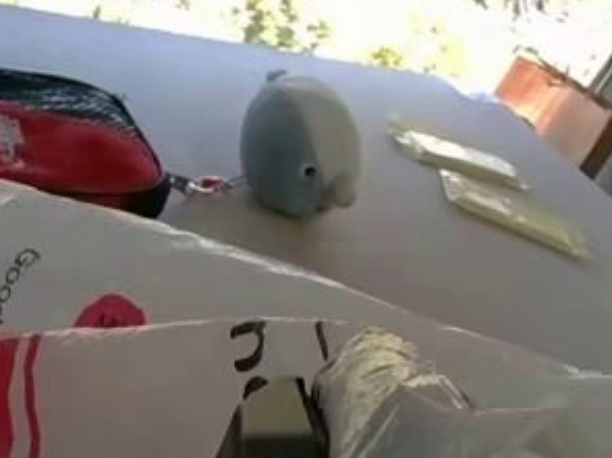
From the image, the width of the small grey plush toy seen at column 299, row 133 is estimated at 7.0 cm.
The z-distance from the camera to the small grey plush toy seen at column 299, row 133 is 46.5 cm.
